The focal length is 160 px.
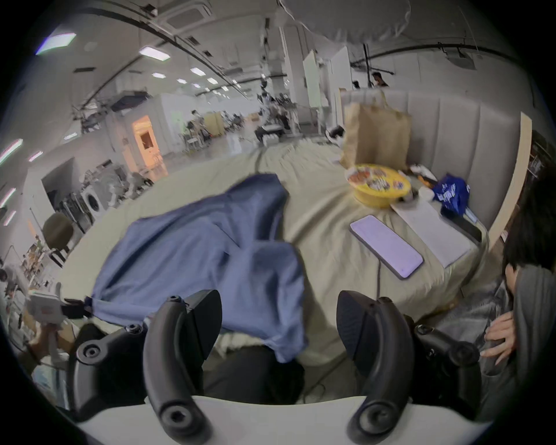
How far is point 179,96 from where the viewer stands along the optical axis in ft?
15.43

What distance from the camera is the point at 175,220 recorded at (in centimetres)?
46.4

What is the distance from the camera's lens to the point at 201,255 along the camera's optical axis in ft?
1.10

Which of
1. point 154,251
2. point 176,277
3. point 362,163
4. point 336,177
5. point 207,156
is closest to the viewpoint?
point 176,277

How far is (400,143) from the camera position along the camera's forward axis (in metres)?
0.42

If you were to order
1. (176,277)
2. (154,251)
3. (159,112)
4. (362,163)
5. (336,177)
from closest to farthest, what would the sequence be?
(176,277) → (154,251) → (362,163) → (336,177) → (159,112)

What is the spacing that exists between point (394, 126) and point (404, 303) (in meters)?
0.52

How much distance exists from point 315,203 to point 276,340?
334 mm

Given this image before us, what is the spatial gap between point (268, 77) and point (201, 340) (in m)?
7.73

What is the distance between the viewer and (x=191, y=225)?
1.427 feet

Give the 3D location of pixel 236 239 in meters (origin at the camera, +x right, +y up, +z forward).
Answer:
(-0.094, -0.037, 0.361)

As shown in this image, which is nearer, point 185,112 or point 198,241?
point 198,241

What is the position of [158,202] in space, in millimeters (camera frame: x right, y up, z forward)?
(-568, 97, 645)

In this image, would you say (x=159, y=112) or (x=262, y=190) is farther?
(x=159, y=112)

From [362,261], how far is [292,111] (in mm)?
4531

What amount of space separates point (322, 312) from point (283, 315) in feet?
0.18

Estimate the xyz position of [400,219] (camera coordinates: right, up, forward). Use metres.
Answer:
(0.293, 0.008, 0.324)

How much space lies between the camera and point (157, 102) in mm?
4330

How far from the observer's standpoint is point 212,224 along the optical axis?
420 mm

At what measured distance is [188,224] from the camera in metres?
0.44

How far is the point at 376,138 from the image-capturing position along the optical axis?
426 mm

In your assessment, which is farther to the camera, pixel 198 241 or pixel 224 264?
pixel 198 241

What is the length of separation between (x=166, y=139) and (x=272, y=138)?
534.3 centimetres
